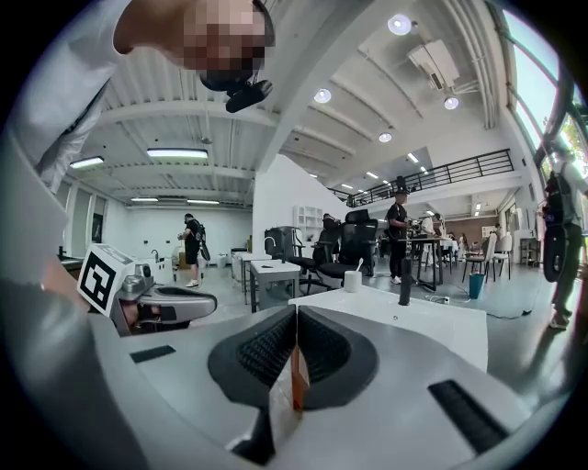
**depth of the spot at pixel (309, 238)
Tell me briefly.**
Roughly 4.52 meters.

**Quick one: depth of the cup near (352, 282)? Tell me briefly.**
About 0.64 meters.

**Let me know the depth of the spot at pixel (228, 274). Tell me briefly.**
4.46 meters or so.

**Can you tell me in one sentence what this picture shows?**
A fisheye view from a gripper shows a bright, open workspace with people, desks and chairs, and someone leaning in close at the upper left.

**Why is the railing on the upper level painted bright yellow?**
It isn't yellow; the railing is black.

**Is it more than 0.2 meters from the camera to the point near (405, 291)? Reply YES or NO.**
YES

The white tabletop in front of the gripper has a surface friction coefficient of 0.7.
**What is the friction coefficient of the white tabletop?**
0.7

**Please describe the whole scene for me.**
The view looks out over a gripper with dark, textured fingers toward a white table holding a white cup and a black cylinder. Behind it is a large white room with desks, chairs and several people standing around. A railed upper level runs along the right, and tall windows let in daylight at the far right.

